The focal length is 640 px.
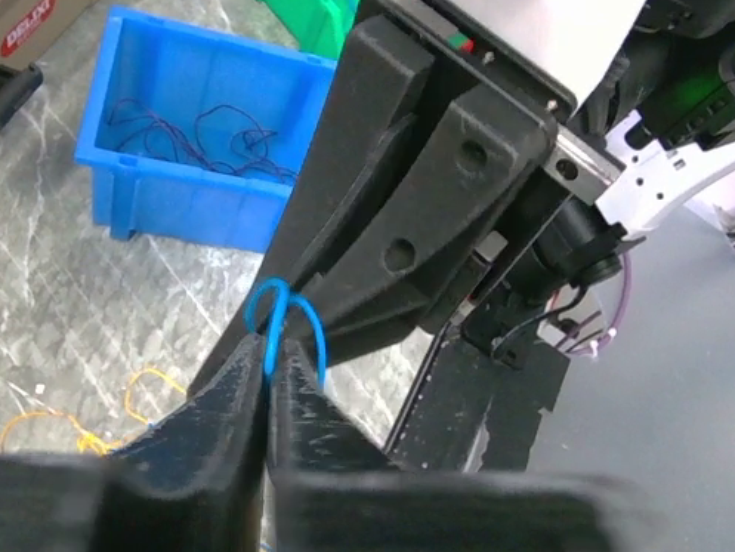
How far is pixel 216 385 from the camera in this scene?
0.11 m

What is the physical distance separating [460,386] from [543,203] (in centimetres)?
41.8

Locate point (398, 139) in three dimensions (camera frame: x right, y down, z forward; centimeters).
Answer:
(0.8, -3.5, 16.7)

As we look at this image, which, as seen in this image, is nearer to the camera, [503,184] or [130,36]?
[503,184]

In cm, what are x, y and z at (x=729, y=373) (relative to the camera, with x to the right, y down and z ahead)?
(39.4, 10.7, 73.9)

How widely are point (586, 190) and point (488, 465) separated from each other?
44.4cm

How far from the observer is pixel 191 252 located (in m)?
0.55

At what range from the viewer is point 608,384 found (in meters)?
0.66

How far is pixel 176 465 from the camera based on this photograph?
7.4cm

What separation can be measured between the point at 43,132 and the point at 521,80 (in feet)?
1.66

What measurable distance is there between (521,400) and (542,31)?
0.50 metres

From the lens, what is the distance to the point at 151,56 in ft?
1.72

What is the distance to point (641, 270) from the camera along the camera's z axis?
2.482ft

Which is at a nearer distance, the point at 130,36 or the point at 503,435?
the point at 130,36

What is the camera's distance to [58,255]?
49.9cm

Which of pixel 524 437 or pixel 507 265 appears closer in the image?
pixel 507 265

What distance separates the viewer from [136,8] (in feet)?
2.11

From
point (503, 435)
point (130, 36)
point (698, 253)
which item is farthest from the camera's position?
point (698, 253)

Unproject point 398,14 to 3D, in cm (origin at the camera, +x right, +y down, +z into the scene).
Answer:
(0.7, -6.4, 15.8)

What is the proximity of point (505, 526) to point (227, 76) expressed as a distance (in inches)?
22.32

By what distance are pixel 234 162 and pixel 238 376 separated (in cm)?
51.6

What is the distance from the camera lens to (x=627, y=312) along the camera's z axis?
718 mm

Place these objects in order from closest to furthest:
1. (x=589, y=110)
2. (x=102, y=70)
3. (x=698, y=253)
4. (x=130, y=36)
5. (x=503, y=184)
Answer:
1. (x=503, y=184)
2. (x=589, y=110)
3. (x=102, y=70)
4. (x=130, y=36)
5. (x=698, y=253)
